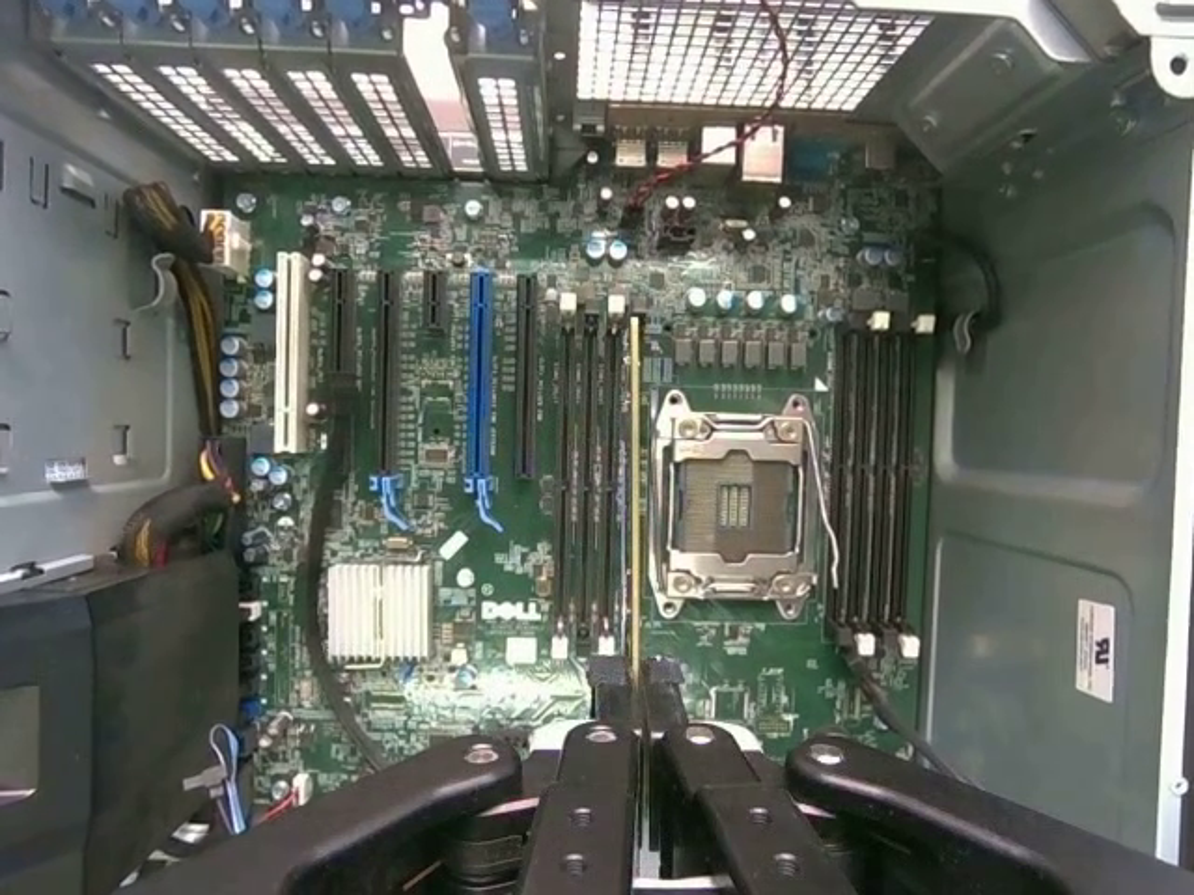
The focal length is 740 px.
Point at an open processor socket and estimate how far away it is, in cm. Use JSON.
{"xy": [734, 509], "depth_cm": 33.4}
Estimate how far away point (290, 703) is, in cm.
33.3
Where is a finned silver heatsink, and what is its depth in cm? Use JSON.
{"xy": [377, 612], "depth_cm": 32.7}
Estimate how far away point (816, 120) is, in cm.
30.3
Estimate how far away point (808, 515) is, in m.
0.336
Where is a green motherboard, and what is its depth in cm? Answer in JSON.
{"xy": [448, 467], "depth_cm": 33.2}
